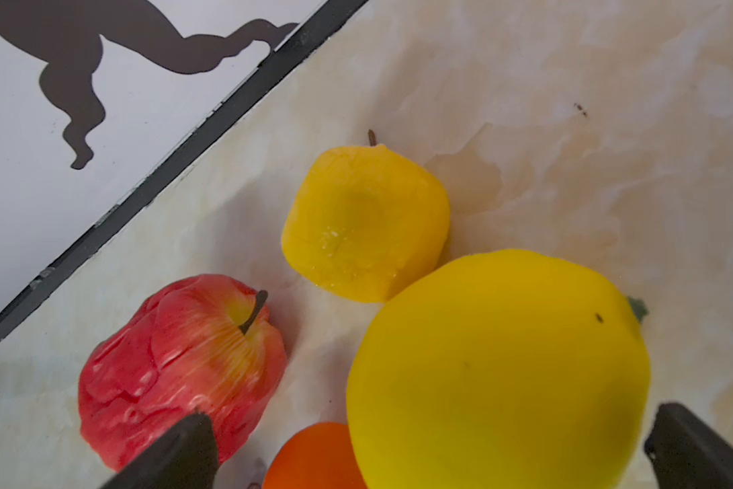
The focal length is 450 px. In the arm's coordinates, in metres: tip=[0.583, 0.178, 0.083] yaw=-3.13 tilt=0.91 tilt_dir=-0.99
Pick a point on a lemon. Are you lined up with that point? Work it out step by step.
Lemon: at (496, 405)
Where the gripper would land if lowered straight down: (455, 429)
Offset right in the picture ~ 0.009 m
Offset up in the picture ~ 0.006 m
Picture right, in the arm's axes = (cos(yaw), sin(yaw)) = (cos(-3.13), sin(-3.13)) = (-1.000, -0.012)
Picture up, in the arm's axes = (-sin(yaw), cos(yaw)) = (0.012, -1.000)
Move = offset right * picture right + offset up * picture up = 0.009 * (-1.000, -0.012) + 0.006 * (0.012, -1.000) = (-0.009, -0.006) m
Goal = tip + move = (0.583, 0.178) + (-0.009, -0.006) = (0.574, 0.172) m
Distance to move = sqrt((-0.009)**2 + (-0.006)**2) = 0.011 m
Lined up (within 0.02 m)? 0.011 < 0.02, so yes
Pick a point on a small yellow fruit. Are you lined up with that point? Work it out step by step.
Small yellow fruit: at (363, 223)
Where the gripper would land if lowered straight down: (455, 429)
Offset right in the picture ~ -0.036 m
Offset up in the picture ~ 0.047 m
Picture right, in the arm's axes = (cos(yaw), sin(yaw)) = (cos(-3.13), sin(-3.13)) = (-1.000, -0.012)
Picture up, in the arm's axes = (-sin(yaw), cos(yaw)) = (0.012, -1.000)
Move = offset right * picture right + offset up * picture up = -0.036 * (-1.000, -0.012) + 0.047 * (0.012, -1.000) = (0.037, -0.047) m
Goal = tip + move = (0.583, 0.178) + (0.037, -0.047) = (0.620, 0.131) m
Distance to move = sqrt(0.037**2 + (-0.047)**2) = 0.060 m
Lined up (within 0.02 m)? 0.060 >= 0.02, so no
